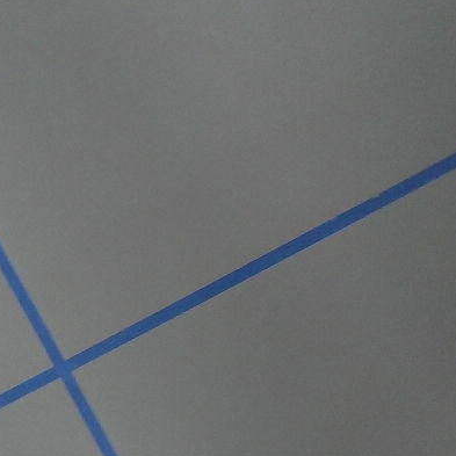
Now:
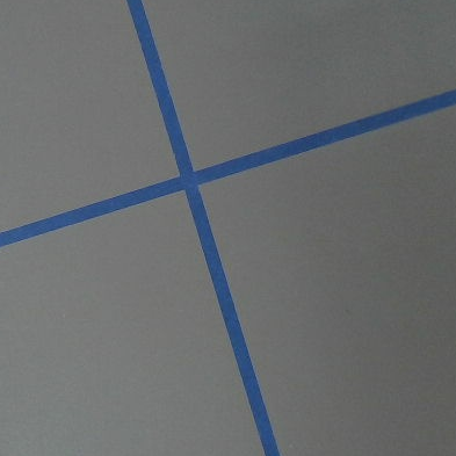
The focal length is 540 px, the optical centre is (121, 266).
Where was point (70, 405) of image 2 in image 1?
out of view
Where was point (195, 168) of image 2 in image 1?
[65, 357]
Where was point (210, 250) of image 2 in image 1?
[94, 426]
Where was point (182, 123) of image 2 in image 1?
[46, 318]
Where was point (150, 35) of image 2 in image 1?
[1, 246]
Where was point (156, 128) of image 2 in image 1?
[24, 327]
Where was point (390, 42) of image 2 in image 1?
[212, 213]
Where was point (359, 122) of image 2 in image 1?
[200, 290]
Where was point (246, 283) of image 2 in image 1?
[133, 451]
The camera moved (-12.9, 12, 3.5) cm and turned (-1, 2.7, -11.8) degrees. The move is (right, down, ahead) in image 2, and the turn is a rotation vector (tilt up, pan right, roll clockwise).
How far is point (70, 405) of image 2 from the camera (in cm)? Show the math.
Same point in image 1: out of view, so can't triangulate
Depth ≈ 40.0 cm
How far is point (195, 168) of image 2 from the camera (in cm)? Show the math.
Same point in image 1: (65, 357)
Lens distortion: small
Without the rotation = (65, 357) rotated by (1, -2.7, 11.8) degrees = (23, 332)
Disparity in x = 23 - 195 = -172 px
Pixels from centre = 23 - 121 = -98 px
Depth = (focal length × move right - pixels from centre × move ahead) / disparity = (540 × (-12.9) - (-98) × 3.5) / (-172) = (-6966 - (-343)) / (-172) = -6623 / (-172) = 38.5 cm
